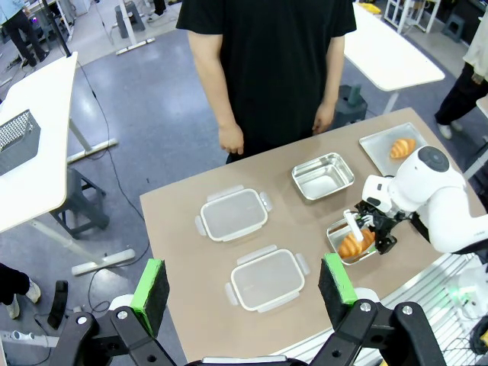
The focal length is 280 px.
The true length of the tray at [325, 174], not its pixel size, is 181mm.
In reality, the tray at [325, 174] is 124mm wide.
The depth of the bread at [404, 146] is 900mm.
